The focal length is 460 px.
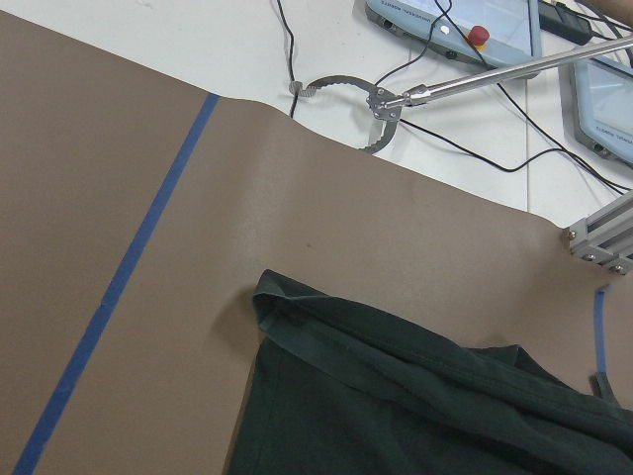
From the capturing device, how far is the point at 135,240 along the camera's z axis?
33.3 centimetres

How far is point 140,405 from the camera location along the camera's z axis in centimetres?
28.6

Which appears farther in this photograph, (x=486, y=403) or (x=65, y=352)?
(x=486, y=403)

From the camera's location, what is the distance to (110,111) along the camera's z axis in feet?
1.23

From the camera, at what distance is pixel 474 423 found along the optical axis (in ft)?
1.08

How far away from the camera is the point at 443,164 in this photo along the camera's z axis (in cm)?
61.4

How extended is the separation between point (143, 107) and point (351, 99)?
1.013ft

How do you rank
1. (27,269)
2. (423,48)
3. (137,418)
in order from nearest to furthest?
(137,418) → (27,269) → (423,48)

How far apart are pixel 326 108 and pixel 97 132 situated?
0.31 meters

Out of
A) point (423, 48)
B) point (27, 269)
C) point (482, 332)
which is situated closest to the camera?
point (27, 269)

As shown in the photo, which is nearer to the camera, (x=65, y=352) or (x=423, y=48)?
(x=65, y=352)

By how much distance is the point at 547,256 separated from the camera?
44.1 centimetres

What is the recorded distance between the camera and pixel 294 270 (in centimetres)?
36.1

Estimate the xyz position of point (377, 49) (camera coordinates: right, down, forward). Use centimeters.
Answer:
(8.9, -28.1, 67.9)

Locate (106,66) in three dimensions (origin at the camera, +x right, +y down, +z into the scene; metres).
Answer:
(-0.181, -0.149, 0.395)

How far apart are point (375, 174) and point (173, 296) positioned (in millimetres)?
212

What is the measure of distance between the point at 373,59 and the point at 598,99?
1.255 ft

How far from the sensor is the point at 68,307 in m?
0.30

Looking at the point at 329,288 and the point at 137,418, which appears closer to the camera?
the point at 137,418

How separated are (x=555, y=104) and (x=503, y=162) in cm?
19.1

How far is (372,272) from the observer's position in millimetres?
380

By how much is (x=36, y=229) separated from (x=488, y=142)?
57.1 centimetres

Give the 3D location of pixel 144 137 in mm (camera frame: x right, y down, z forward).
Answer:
(-140, -84, 374)
